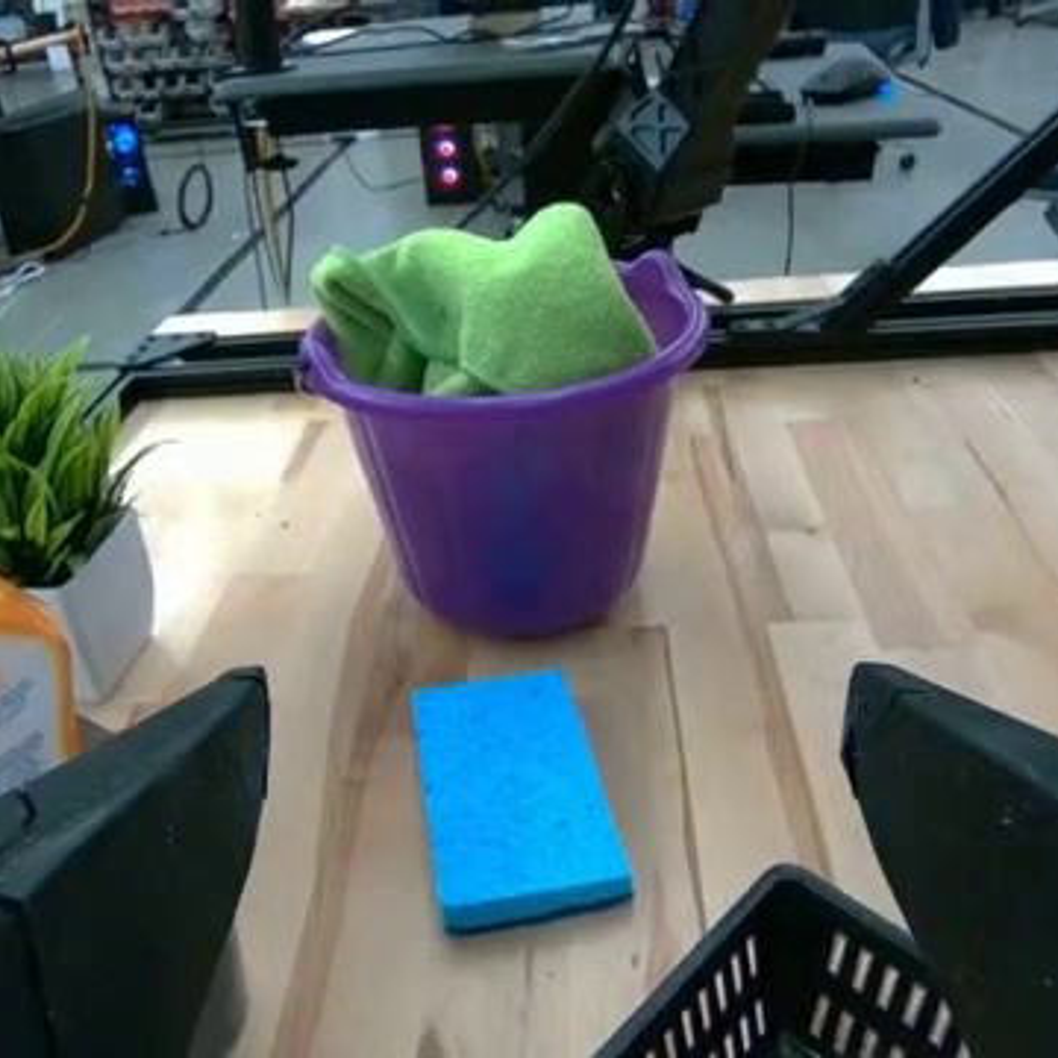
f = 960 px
[request] Pulling the potted plant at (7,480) to centre it in the picture: is the leading edge its left or right side?
[reply] Right
[request] Suppose the picture is drawn on a screen starting at its bottom row. Which shows up first, the blue sponge or the potted plant?
[reply] The blue sponge
[request] To get the blue sponge sliding away from the potted plant, which side of it do I hit, left or right, camera view?
[reply] Left
